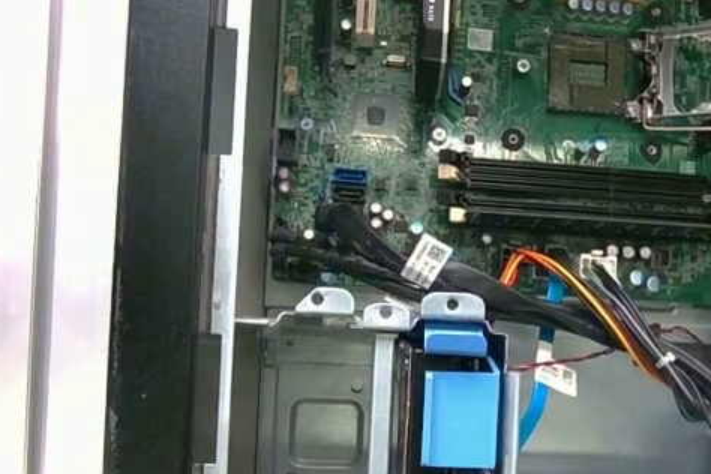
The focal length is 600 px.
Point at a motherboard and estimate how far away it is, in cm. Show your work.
Location: (458, 92)
Edge pixels: (276, 128), (710, 128)
Size in the image = 710 - 276 = 434 px
Physical size: about 22.0 cm
Distance = focal length * physical size / size in the image = 600 * 22.0 / 434 = 30.4 cm
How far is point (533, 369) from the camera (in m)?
0.269
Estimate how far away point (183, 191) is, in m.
0.140
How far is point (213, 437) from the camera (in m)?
0.146
